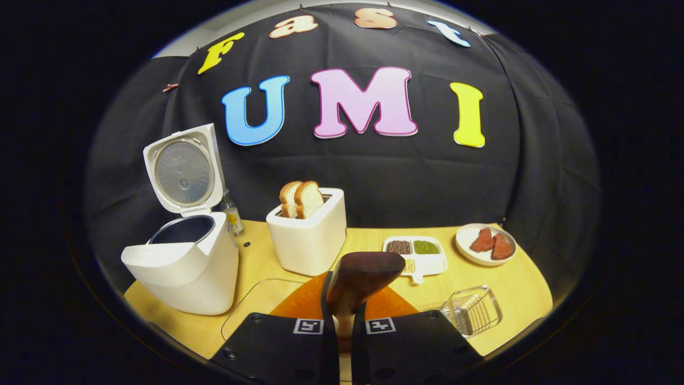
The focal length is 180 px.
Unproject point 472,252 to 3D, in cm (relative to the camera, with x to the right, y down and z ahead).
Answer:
(35.3, 18.2, 34.4)

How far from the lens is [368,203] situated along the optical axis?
2.079ft

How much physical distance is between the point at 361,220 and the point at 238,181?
566mm

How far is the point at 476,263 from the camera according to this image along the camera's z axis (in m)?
0.306

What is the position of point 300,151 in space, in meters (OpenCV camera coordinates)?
(-0.151, -0.170, 0.604)

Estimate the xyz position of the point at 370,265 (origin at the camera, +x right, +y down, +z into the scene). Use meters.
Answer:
(0.011, 0.032, 0.063)

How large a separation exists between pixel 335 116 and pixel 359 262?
1.928 ft

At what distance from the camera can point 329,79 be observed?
503 mm

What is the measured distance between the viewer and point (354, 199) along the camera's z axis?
63.6 cm

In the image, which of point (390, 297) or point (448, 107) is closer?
point (390, 297)

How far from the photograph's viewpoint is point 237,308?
23.3 cm

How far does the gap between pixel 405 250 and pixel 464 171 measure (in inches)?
16.94

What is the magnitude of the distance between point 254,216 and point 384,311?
774 mm

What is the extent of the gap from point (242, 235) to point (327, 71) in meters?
0.753

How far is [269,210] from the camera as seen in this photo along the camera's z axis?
0.695 meters

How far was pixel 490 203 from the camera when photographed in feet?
1.855

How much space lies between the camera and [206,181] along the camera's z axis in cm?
34.8

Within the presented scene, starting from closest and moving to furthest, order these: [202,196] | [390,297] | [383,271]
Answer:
[383,271] < [390,297] < [202,196]

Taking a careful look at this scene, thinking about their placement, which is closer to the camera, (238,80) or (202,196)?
(202,196)

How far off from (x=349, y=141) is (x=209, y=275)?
57.7cm

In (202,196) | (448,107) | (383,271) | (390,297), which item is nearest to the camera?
(383,271)

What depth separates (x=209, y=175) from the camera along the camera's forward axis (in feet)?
1.128

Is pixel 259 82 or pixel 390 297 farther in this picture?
pixel 259 82
